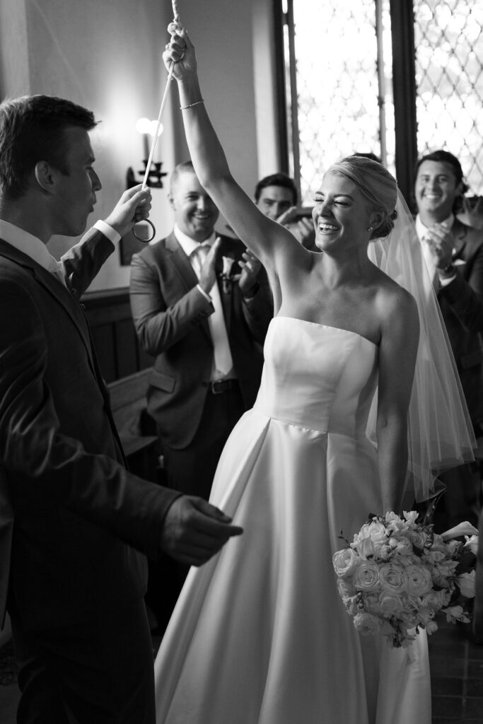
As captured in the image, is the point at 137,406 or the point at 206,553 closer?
the point at 206,553

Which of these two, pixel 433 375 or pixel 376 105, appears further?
pixel 376 105

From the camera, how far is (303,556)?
7.54 ft

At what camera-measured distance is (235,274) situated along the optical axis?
11.5 ft

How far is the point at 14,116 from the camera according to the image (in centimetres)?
161

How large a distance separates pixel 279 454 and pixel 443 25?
539 cm

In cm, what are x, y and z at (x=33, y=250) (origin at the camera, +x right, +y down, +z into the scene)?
(-40, -22, 161)

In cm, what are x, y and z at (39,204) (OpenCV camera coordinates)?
(-40, -31, 164)

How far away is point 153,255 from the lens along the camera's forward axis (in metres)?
3.44

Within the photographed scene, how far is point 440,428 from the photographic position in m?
2.62

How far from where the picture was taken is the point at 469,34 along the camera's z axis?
21.6ft

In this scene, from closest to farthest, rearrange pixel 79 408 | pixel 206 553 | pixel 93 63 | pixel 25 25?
1. pixel 206 553
2. pixel 79 408
3. pixel 25 25
4. pixel 93 63

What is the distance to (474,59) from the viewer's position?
260 inches

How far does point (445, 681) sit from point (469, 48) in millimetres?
5208

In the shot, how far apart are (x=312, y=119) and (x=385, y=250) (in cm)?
439

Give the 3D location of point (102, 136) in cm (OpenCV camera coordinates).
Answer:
(-84, -136, 499)

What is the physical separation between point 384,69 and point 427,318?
4742 millimetres

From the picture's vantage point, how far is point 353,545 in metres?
1.89

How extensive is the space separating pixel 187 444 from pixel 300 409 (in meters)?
1.03

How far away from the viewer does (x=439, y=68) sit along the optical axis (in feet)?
22.0

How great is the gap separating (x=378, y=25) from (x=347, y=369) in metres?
5.28

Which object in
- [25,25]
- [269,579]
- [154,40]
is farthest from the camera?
[154,40]

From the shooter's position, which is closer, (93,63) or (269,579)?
(269,579)
